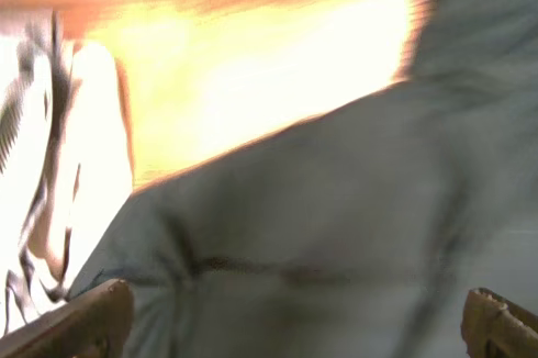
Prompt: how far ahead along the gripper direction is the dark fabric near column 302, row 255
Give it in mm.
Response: Approx. 144 mm

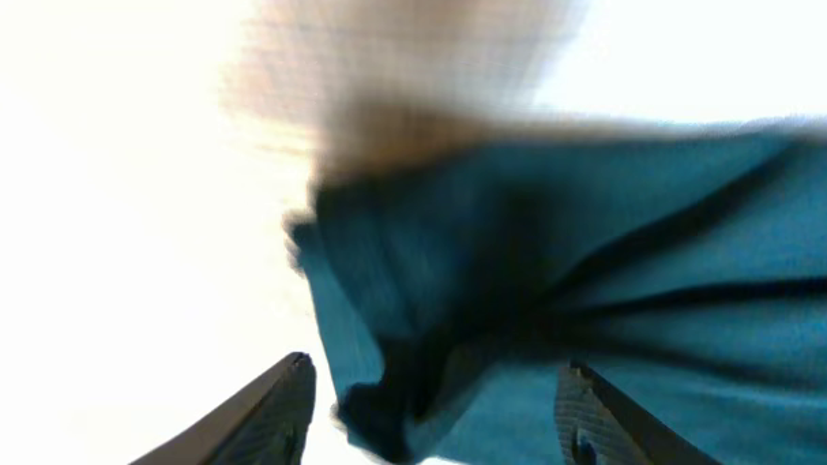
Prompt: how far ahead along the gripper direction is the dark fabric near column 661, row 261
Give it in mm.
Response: Approx. 60 mm

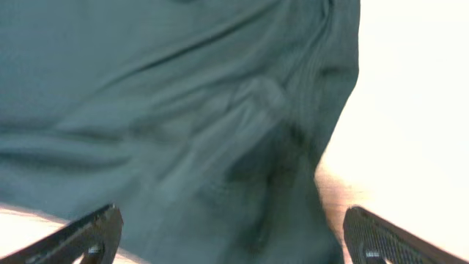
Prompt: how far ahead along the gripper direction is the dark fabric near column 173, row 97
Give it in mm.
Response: Approx. 163 mm

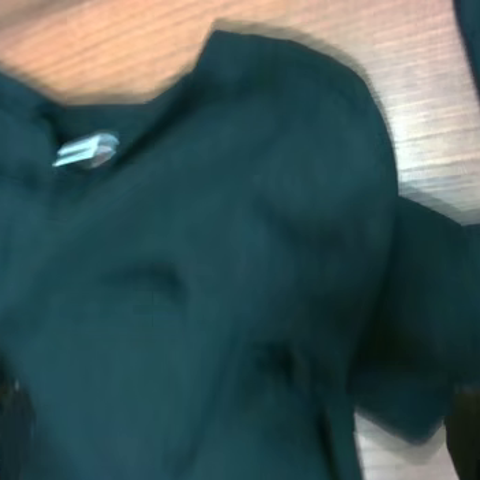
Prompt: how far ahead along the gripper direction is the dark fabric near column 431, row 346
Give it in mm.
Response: Approx. 125 mm

